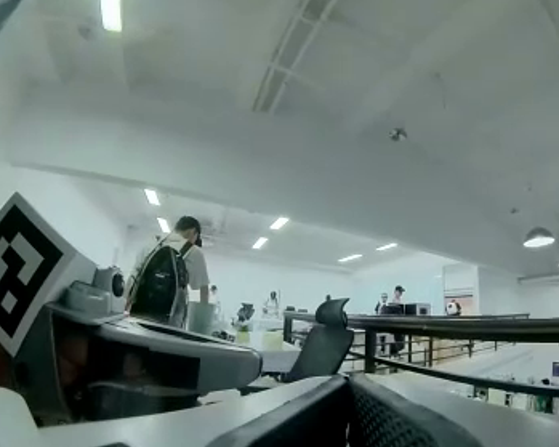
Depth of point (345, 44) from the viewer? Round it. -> 219 centimetres
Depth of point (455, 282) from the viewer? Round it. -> 435 centimetres
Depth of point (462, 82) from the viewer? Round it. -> 210 centimetres
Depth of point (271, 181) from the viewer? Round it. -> 303 centimetres
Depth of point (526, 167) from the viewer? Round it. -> 258 centimetres
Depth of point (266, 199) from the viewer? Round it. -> 298 centimetres
